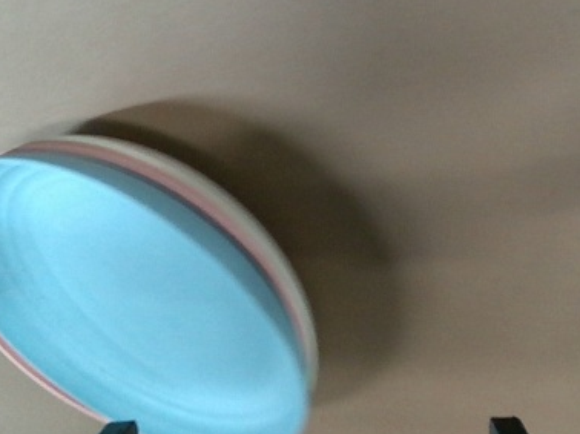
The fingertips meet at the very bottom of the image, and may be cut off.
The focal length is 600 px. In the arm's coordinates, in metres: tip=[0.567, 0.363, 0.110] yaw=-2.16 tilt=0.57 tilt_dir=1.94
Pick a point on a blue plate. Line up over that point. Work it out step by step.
Blue plate: at (118, 296)
Where the gripper would land: (418, 217)
Error right in the image ≈ -0.157 m
Error up in the image ≈ -0.073 m
Image right, in the arm's axes = (cos(yaw), sin(yaw)) = (cos(-2.16), sin(-2.16)) = (-0.556, -0.831)
Image up, in the arm's axes = (-sin(yaw), cos(yaw)) = (0.831, -0.556)
Move = error right · image right + error up · image up = -0.157 · (-0.556, -0.831) + (-0.073) · (0.831, -0.556) = (0.027, 0.171) m
Target = tip + move = (0.567, 0.363) + (0.027, 0.171) = (0.594, 0.534) m
Length of the move = √(0.027² + 0.171²) = 0.173 m
Already lined up (within 0.02 m)? 0.173 ≥ 0.02, so no
